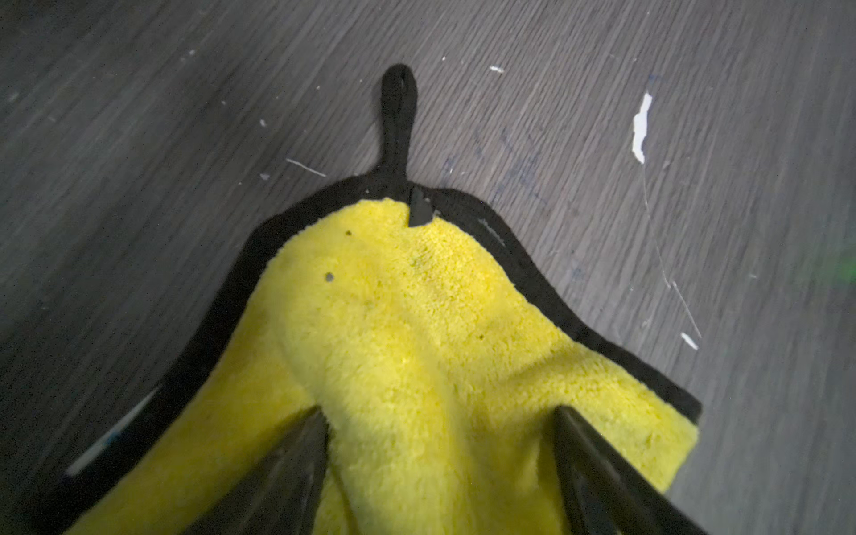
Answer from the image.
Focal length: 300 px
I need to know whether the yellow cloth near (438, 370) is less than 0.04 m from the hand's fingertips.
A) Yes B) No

A

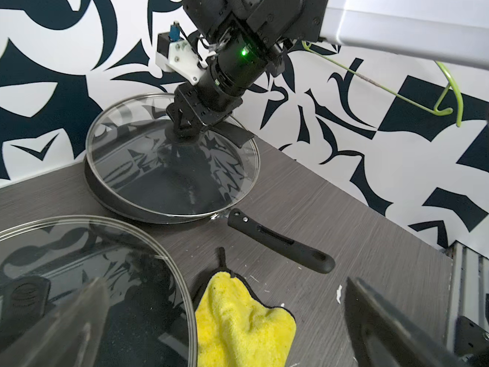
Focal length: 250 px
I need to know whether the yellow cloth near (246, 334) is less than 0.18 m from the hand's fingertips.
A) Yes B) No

B

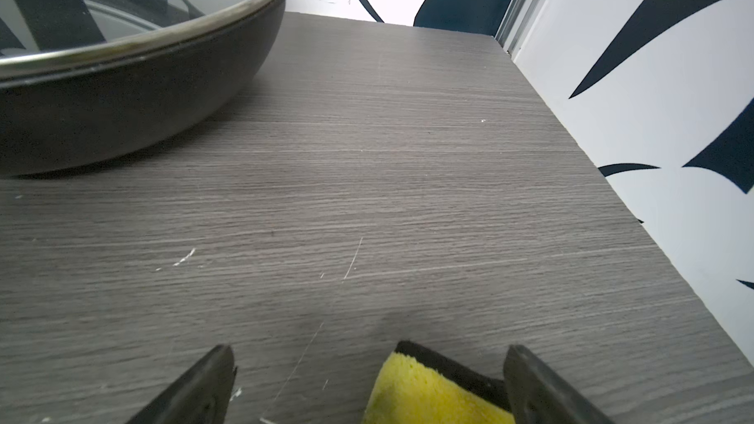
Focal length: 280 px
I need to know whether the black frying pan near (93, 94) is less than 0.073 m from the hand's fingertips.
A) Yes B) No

B

